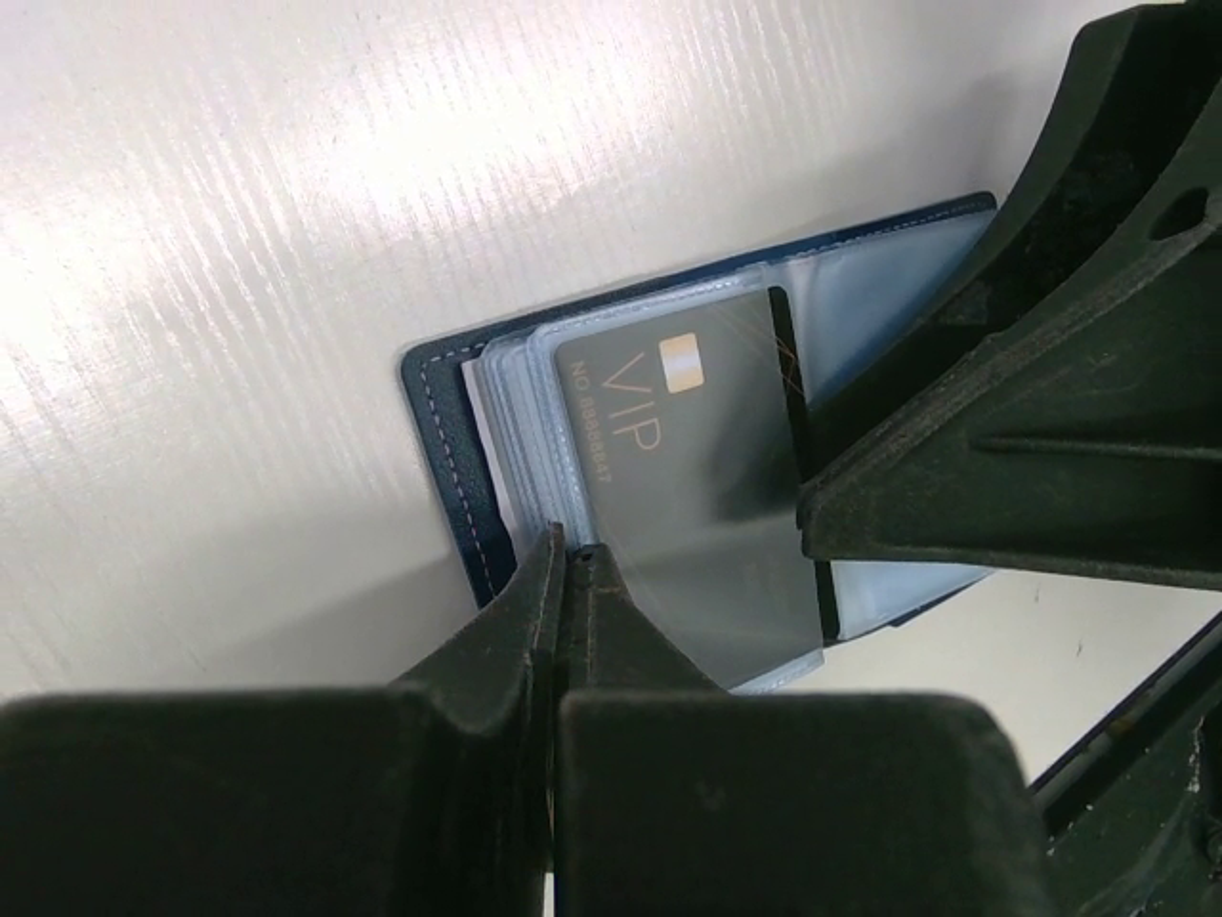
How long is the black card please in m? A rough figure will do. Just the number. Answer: 0.08
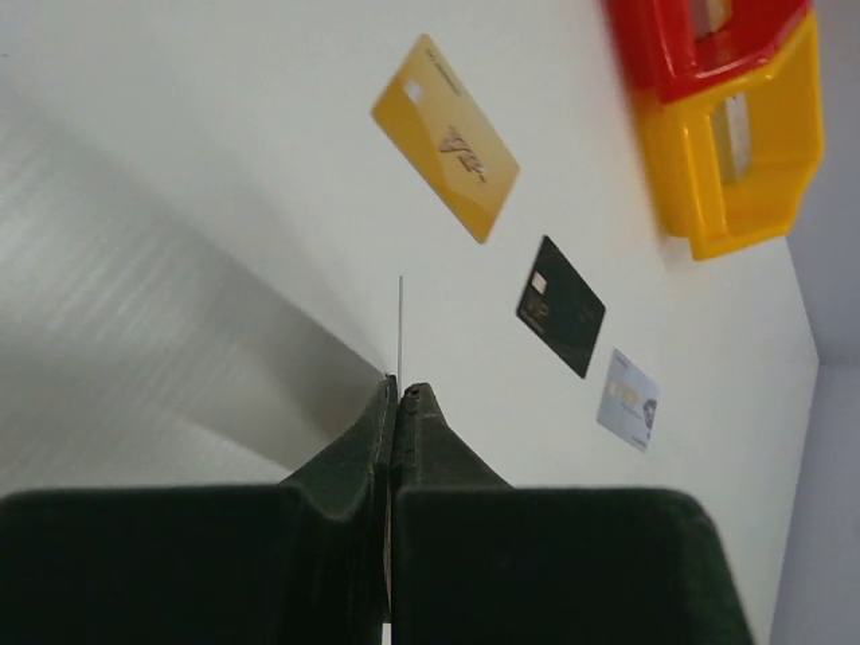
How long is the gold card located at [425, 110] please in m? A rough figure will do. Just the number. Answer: 0.08
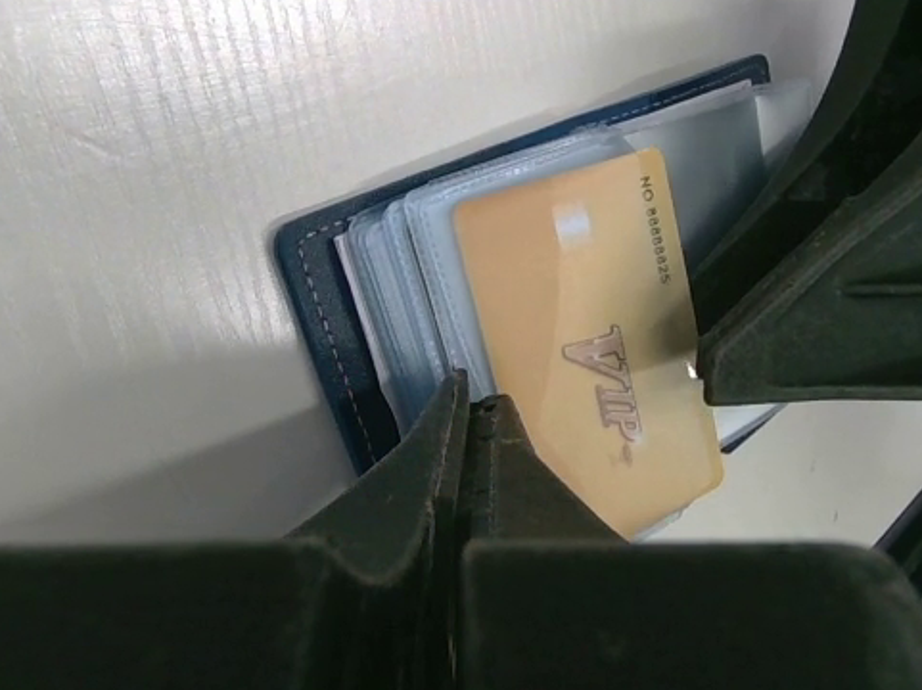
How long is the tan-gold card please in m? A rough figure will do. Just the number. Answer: 0.08
